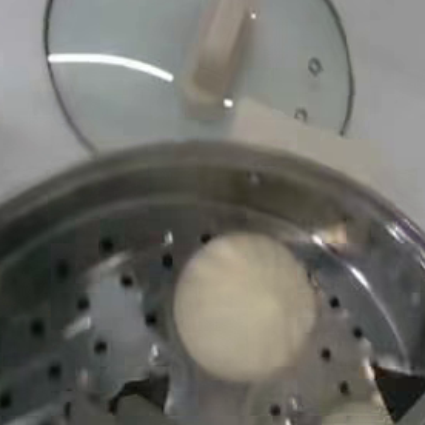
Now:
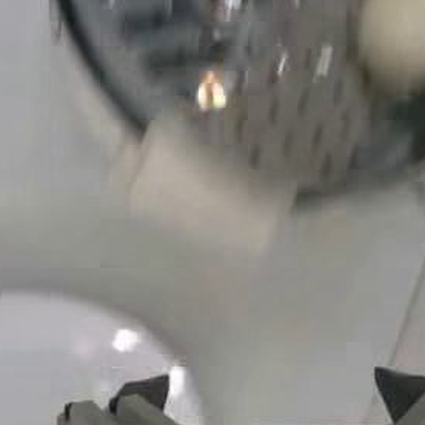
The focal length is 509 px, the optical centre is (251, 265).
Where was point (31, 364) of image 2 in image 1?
out of view
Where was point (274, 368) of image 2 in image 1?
out of view
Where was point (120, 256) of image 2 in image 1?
out of view
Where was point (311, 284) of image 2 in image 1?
out of view
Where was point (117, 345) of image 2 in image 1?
out of view
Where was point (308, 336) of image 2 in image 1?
out of view
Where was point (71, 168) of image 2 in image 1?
out of view
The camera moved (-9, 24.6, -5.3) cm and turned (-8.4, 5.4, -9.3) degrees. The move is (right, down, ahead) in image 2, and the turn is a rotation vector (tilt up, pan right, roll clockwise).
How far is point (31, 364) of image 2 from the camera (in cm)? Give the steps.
Match in image 1: out of view, so can't triangulate
Depth ≈ 40.9 cm
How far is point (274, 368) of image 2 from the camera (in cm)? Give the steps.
Match in image 1: out of view, so can't triangulate
Depth ≈ 50.3 cm
